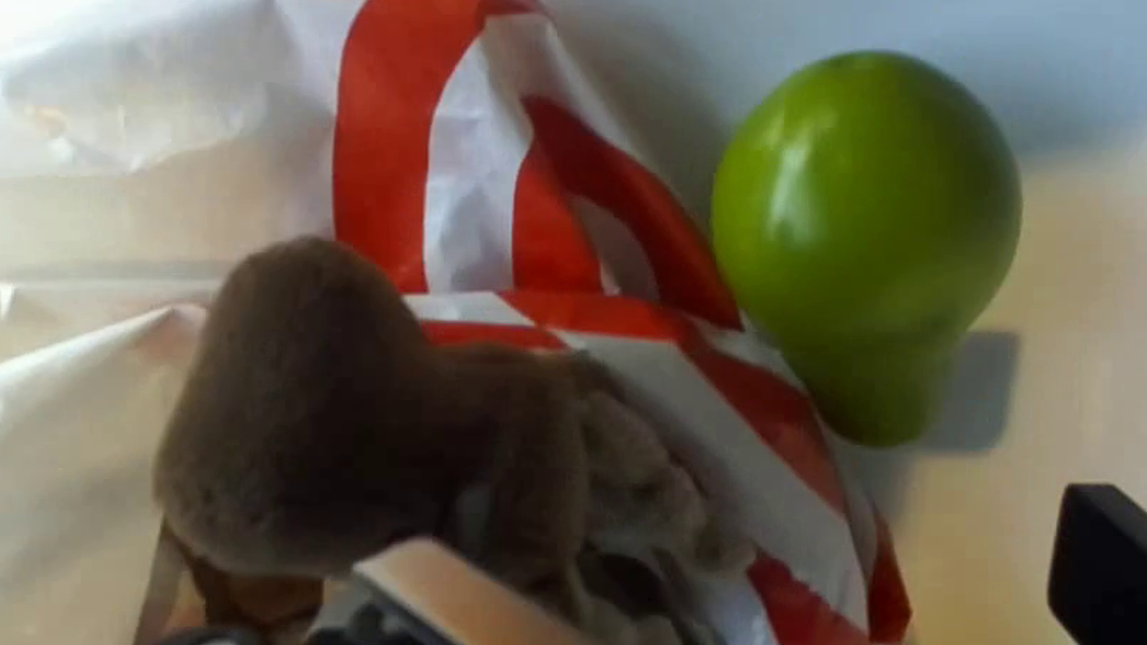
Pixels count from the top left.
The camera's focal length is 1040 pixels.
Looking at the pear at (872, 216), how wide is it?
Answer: around 0.067 meters
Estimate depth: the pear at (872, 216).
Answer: around 0.211 meters
